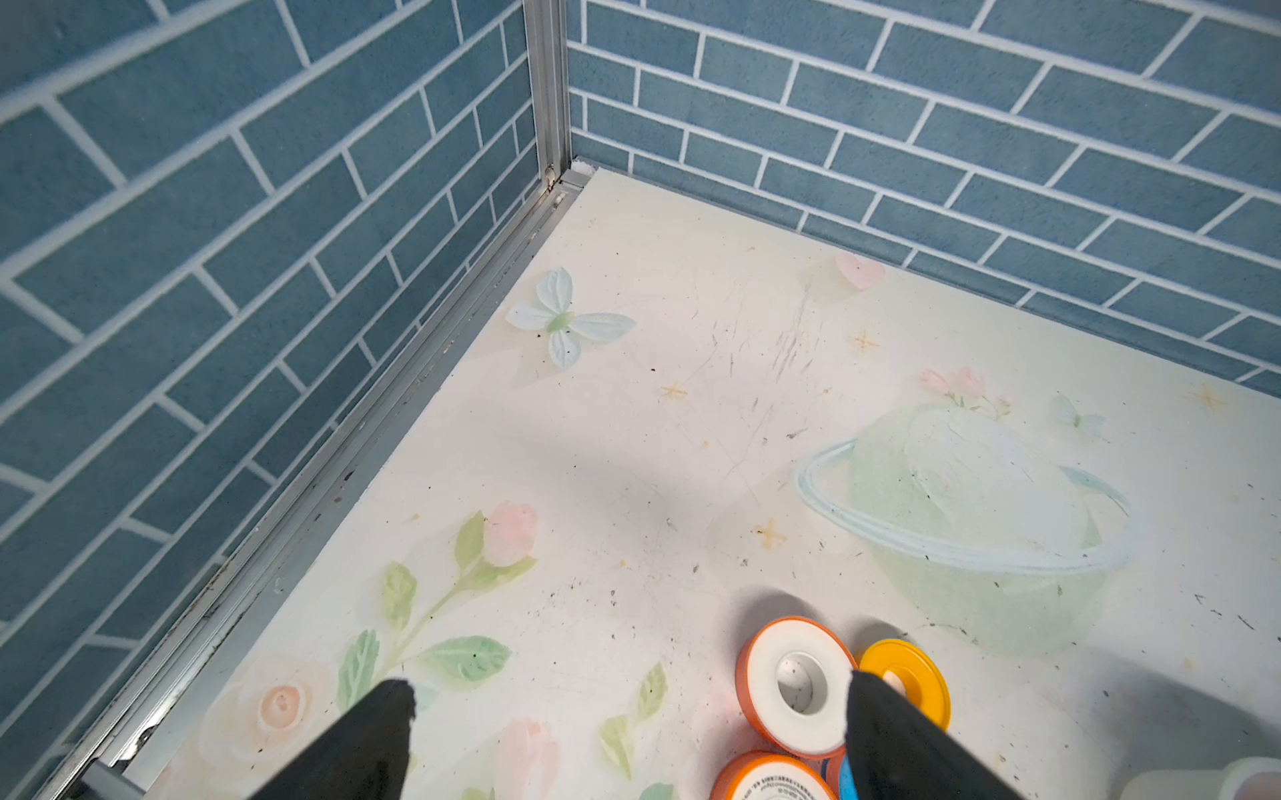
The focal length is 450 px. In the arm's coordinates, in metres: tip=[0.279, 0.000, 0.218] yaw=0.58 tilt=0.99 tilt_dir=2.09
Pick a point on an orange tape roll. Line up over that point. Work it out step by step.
Orange tape roll: pixel (798, 665)
Spot straight below the gripper: (592, 697)
Gap right in the image ~ 0.136 m
Gap up in the image ~ 0.018 m
Image right, in the arm's axes = (cos(yaw), sin(yaw)) = (cos(0.58), sin(0.58)) = (0.836, 0.548)
Image up, in the arm's axes = (-sin(yaw), cos(yaw)) = (-0.548, 0.836)
Move = gap right * image right + gap up * image up = 0.136 * (0.836, 0.548) + 0.018 * (-0.548, 0.836) = (0.104, 0.090) m
Target = tip + move = (0.279, 0.000) + (0.104, 0.090) = (0.383, 0.090) m
Distance to move = sqrt(0.104**2 + 0.090**2) = 0.138 m
Already lined up (within 0.02 m)? 0.138 >= 0.02, so no
